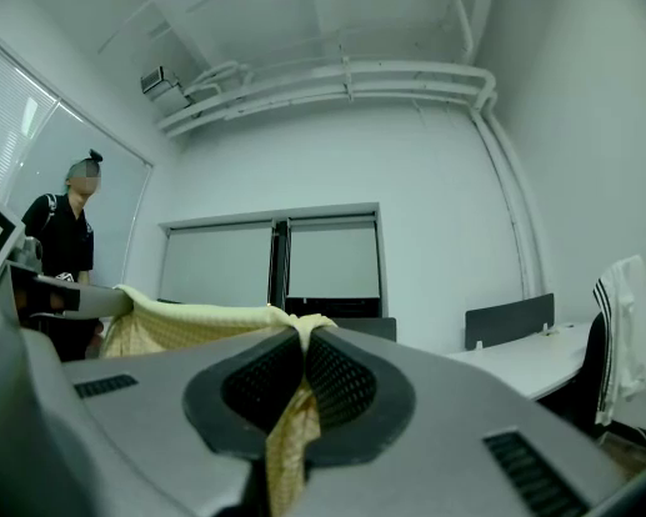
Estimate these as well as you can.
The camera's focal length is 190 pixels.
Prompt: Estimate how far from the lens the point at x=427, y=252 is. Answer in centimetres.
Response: 114.8 cm

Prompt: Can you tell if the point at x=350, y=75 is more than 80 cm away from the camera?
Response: Yes

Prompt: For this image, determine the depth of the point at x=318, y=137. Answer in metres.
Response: 1.429 m

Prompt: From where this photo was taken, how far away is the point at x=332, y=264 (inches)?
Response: 55.7 in

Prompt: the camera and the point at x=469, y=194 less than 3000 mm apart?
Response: Yes

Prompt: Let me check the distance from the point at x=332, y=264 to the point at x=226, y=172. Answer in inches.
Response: 50.5 in

